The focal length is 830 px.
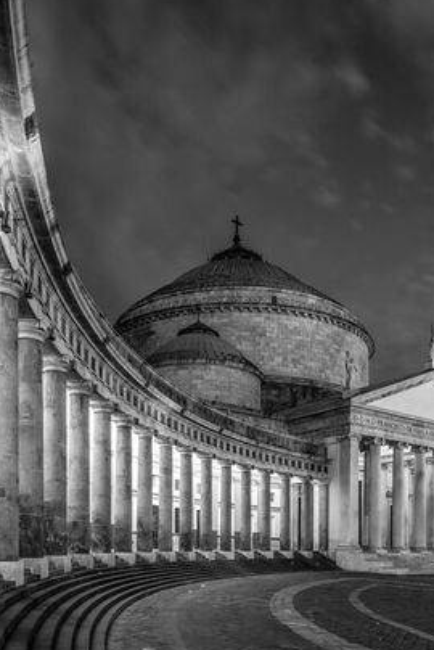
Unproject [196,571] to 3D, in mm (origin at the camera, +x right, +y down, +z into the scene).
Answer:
(-812, 9918, 33279)

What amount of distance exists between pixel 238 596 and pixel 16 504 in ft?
34.3

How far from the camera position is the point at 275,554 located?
46.9 metres

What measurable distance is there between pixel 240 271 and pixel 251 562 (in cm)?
3767

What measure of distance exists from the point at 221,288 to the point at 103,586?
52.3m

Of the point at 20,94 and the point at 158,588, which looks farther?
the point at 158,588

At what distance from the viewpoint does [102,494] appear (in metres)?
29.7

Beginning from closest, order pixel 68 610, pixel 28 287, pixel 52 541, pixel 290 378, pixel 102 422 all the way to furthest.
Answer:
pixel 68 610, pixel 28 287, pixel 52 541, pixel 102 422, pixel 290 378

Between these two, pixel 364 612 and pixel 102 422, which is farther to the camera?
pixel 102 422

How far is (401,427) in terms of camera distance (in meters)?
55.7

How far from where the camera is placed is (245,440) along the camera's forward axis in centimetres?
4656

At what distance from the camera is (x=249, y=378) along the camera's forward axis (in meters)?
61.6

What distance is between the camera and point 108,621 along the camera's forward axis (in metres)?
16.8

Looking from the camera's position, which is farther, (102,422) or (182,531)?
(182,531)

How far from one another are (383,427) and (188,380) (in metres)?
13.9

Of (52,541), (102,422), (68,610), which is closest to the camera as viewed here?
(68,610)

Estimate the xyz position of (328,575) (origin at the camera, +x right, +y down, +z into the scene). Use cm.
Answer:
(546, 1222, 4056)

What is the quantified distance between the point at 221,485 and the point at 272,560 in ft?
15.7

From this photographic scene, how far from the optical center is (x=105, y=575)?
938 inches

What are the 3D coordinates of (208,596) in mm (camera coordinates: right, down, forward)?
(-263, 7955, 24328)

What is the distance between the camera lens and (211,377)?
193ft

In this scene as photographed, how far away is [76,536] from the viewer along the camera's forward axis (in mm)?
26500

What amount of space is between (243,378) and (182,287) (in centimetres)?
1624
